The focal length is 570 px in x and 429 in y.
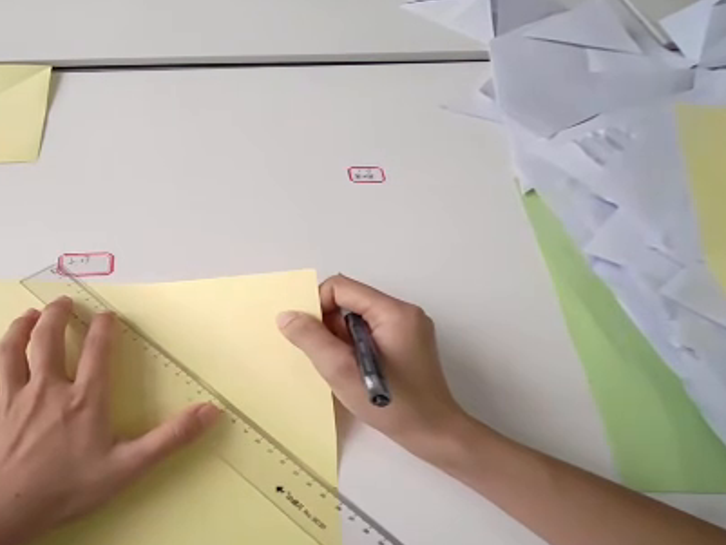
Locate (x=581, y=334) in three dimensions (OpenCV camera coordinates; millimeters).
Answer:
(134, 55, 416)

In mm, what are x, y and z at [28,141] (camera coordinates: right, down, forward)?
(-262, -140, 415)

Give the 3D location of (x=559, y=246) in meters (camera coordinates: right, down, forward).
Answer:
(0.130, -0.022, 0.457)

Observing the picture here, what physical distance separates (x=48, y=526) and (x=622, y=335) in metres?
0.374

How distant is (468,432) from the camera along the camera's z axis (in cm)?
29.5

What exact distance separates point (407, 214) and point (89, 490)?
1.073ft

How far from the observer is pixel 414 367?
29.4 centimetres

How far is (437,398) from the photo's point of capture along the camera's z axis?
29.5cm

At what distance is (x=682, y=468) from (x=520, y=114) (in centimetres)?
36.9

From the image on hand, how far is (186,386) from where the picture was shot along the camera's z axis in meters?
0.320

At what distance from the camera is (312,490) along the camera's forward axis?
29.9 centimetres

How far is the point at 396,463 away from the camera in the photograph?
0.320m

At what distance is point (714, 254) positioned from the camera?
448mm

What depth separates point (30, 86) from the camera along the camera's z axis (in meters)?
0.450

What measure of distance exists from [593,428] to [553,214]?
0.670ft

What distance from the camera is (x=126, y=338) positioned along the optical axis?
32.8 centimetres
